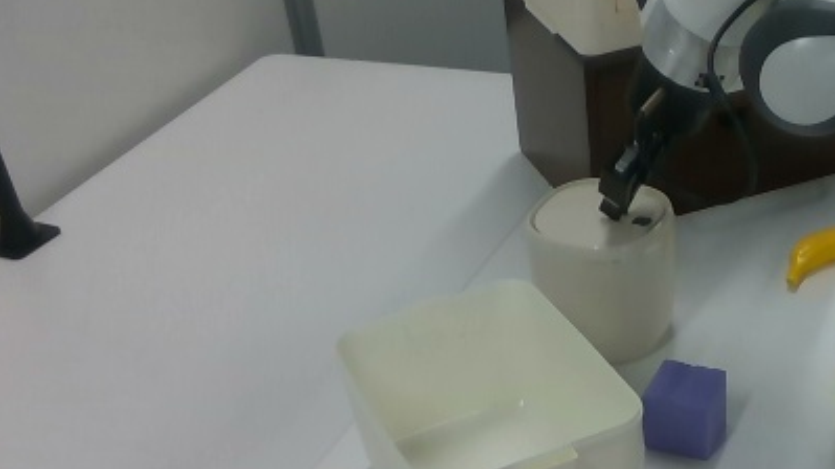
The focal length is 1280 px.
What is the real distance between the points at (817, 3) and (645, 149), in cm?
23.2
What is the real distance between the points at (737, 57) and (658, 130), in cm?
9.6
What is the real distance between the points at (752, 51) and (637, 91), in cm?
17.2
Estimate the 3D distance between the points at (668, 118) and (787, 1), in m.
0.176
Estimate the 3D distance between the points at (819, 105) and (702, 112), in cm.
18.1
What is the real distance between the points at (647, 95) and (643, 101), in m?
0.008
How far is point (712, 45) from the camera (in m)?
1.004
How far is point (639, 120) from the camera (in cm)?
108.2
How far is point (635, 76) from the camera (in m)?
1.076
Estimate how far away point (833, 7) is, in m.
0.895
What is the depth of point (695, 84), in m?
1.034
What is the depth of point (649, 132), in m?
1.083
